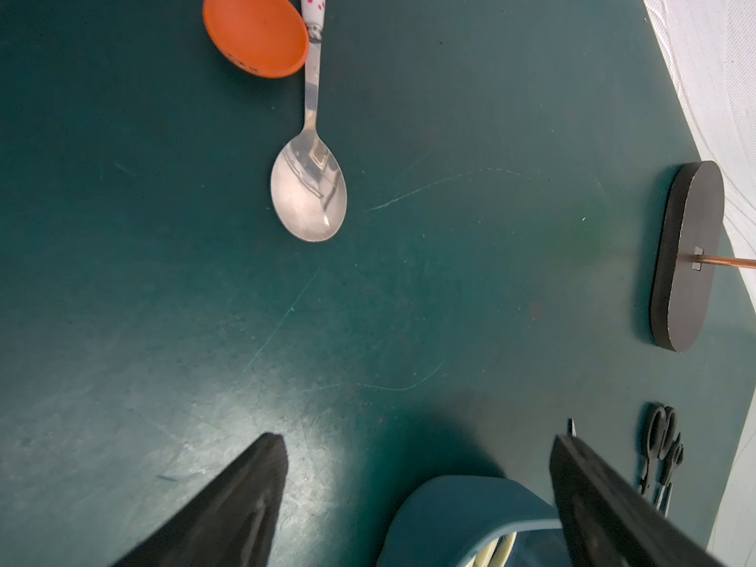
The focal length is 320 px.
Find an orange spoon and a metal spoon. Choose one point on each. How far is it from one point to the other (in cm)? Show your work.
Orange spoon: at (259, 32), depth ≈ 13.7 cm
Metal spoon: at (306, 176), depth ≈ 14.7 cm
Difference across the image ≈ 5.8 cm
Depth difference = 14.7 - 13.7 = 1.0 cm
Total distance = √(difference across the image² + depth difference²) = √(5.8² + 1.0²) = 5.9 cm
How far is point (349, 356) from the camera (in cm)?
18.7
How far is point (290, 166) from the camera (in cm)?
14.8
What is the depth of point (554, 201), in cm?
26.7
